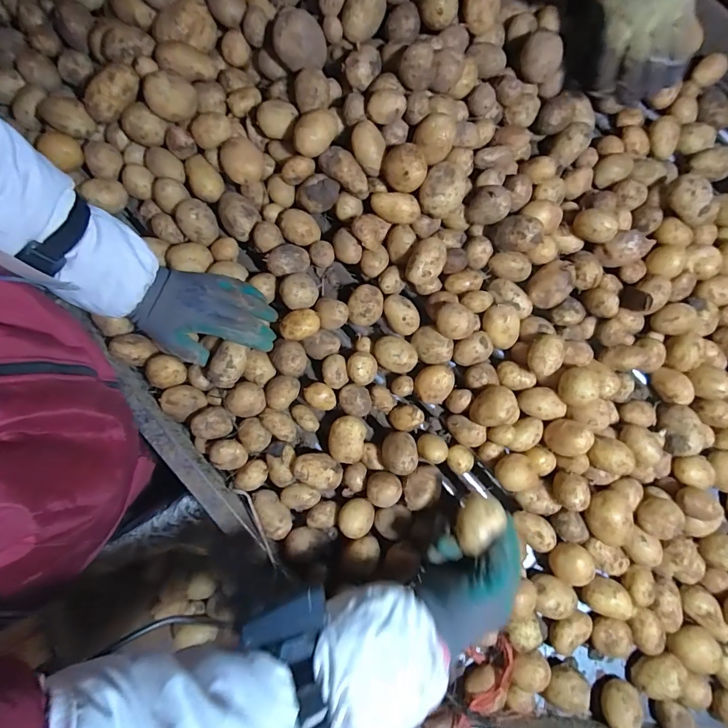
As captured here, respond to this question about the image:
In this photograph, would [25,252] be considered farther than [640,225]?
No

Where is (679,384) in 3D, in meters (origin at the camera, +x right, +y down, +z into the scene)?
(0.417, 0.027, 0.532)

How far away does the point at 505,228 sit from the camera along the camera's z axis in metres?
0.52

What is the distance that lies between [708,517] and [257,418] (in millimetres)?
562

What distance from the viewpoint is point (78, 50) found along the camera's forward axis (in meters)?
0.57

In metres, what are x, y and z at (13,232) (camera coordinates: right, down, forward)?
(-0.320, -0.120, 0.366)

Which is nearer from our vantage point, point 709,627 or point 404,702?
point 404,702

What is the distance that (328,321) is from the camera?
52.0 cm

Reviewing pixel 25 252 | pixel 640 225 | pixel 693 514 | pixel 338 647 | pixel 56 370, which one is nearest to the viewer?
pixel 56 370

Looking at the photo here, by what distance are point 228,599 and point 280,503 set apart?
345mm

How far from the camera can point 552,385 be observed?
532 mm

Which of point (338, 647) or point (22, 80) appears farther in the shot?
point (22, 80)

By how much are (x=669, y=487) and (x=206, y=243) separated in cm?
69.2

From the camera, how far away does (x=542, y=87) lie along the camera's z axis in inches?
23.18

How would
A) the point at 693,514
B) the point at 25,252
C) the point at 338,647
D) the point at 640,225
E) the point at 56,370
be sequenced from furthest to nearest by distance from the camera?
the point at 640,225 > the point at 693,514 > the point at 25,252 > the point at 338,647 > the point at 56,370

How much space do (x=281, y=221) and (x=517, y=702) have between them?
0.67 meters

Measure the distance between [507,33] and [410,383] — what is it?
0.53 meters

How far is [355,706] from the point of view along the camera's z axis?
11.91 inches

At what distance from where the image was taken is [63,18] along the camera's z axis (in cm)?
53.7

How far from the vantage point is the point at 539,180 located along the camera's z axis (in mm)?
538

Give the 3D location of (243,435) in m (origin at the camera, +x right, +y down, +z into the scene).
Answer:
(-0.154, 0.091, 0.513)

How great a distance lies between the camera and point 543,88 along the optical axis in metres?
0.59

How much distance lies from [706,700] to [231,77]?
1003 mm
